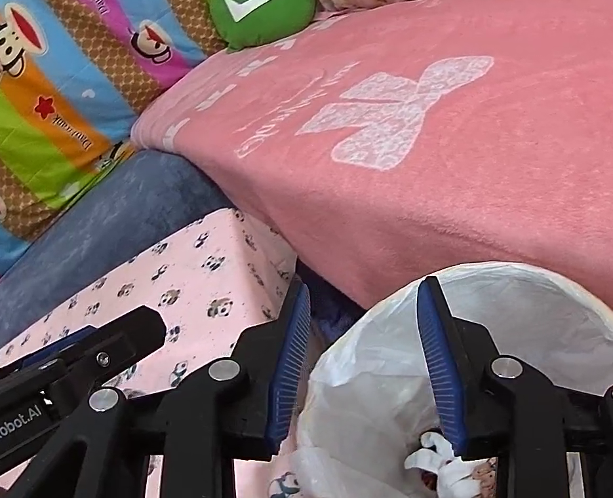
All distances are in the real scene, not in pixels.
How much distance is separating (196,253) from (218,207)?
412mm

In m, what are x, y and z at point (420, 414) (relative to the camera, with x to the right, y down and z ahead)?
(0.118, 0.185, 0.409)

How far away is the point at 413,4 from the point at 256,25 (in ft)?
1.736

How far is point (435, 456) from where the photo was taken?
0.377 m

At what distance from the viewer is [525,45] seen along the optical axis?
471 millimetres

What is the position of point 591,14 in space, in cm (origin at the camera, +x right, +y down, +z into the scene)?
(44.7, -36.5, 44.7)

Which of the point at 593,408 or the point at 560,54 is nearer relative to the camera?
the point at 593,408

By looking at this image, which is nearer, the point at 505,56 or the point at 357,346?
the point at 357,346

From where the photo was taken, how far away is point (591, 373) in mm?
268

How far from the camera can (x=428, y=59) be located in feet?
1.878

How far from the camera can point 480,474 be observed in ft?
1.094

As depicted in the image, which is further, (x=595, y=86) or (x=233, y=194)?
(x=233, y=194)

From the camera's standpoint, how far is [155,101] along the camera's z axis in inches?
45.23

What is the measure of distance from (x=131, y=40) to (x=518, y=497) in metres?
1.299

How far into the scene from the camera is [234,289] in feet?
1.536

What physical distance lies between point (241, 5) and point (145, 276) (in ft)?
3.168

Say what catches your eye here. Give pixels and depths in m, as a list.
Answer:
- bin (610, 324): 0.221 m

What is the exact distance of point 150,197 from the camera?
873 millimetres
